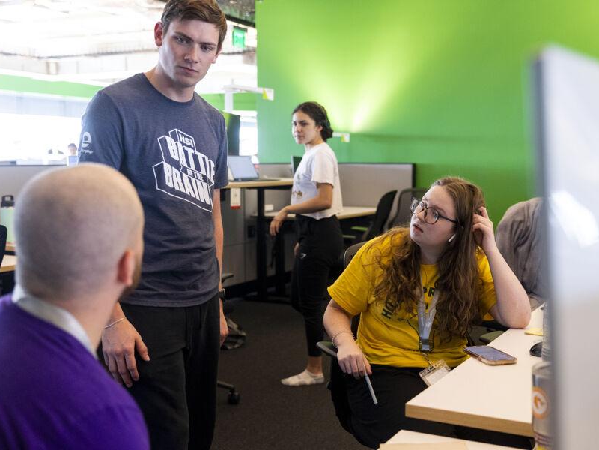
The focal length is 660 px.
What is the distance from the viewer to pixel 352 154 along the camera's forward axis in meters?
6.28

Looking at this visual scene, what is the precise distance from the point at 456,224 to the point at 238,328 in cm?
280

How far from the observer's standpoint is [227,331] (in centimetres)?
189

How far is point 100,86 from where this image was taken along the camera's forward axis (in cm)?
1495

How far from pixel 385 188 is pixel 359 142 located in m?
0.61

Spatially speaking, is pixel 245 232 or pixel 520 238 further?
pixel 245 232

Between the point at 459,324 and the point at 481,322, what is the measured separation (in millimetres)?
249

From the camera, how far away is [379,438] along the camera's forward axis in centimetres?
174

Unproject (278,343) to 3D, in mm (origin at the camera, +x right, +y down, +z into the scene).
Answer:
(-139, 773, 4321)

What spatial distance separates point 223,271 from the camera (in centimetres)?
538

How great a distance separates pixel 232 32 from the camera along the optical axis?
6.96 metres

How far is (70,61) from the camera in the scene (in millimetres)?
13704

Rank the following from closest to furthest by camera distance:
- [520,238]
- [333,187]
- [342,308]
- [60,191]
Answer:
[60,191], [342,308], [520,238], [333,187]

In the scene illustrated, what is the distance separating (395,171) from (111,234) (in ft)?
17.0

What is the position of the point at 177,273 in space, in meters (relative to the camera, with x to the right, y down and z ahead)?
(-0.29, 0.12, 1.60)

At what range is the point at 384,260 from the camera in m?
1.89

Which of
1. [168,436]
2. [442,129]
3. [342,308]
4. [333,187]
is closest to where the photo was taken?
[168,436]

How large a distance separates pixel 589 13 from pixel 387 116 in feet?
5.99

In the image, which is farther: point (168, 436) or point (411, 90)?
point (411, 90)

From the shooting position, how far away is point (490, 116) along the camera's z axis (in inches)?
215

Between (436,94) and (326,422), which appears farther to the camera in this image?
(436,94)

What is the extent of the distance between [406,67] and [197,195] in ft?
14.9

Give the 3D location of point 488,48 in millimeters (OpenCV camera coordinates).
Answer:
(1550, -1446, 5431)
